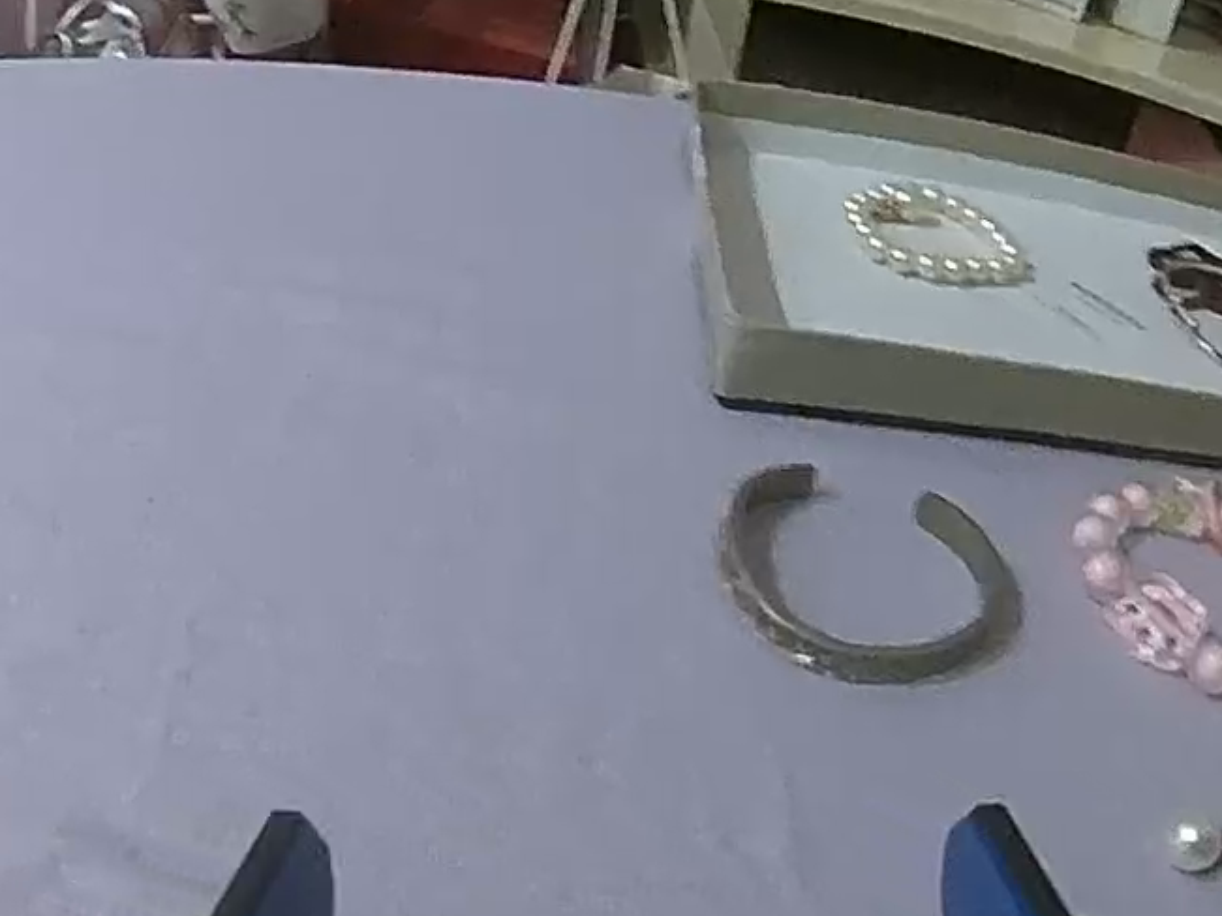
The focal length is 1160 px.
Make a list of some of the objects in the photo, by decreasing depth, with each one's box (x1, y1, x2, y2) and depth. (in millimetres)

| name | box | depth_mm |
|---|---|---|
| silver bangle | [845, 182, 1032, 285] | 417 |
| silver bangle | [717, 464, 1021, 683] | 257 |

